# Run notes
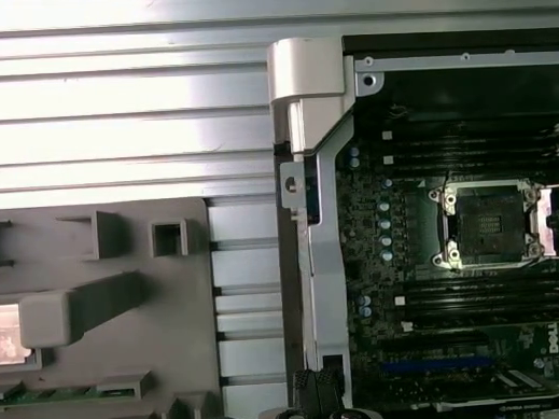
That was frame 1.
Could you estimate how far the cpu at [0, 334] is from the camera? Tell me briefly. 13.9 inches, roughly.
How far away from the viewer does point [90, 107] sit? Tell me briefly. The camera is 15.1 inches from point [90, 107].
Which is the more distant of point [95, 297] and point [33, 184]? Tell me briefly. It's point [33, 184].
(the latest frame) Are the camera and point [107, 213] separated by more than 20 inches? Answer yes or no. No
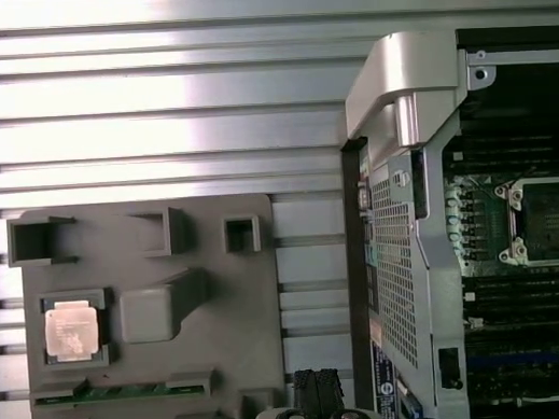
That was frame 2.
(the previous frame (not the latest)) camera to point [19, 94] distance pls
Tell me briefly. Looks like 15.2 inches.
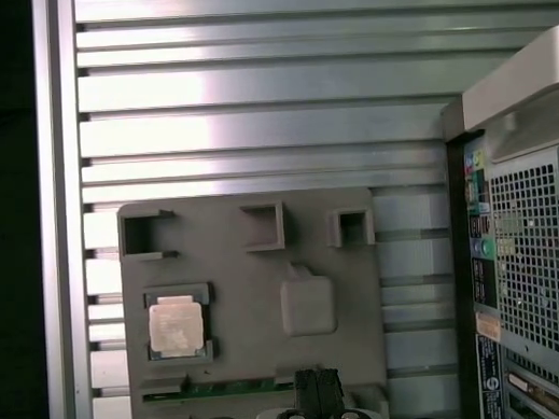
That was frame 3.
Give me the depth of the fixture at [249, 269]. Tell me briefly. Its depth is about 14.3 inches.
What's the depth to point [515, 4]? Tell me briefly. Depth: 14.8 inches.
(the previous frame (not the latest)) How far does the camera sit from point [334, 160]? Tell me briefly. The depth is 14.9 inches.
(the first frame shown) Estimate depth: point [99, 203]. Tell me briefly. It's about 14.9 inches away.
